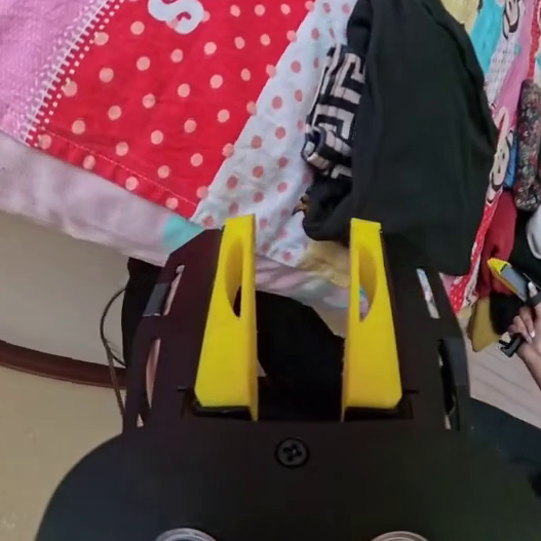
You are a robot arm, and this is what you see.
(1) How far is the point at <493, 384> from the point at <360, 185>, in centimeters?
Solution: 280.4cm
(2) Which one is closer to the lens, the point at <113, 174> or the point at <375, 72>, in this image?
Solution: The point at <113, 174>
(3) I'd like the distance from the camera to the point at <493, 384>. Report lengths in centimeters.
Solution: 197.9cm
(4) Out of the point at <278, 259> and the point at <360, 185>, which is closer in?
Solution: The point at <360, 185>
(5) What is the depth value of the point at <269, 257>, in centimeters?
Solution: 23.1cm
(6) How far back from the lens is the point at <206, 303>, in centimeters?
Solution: 8.8cm
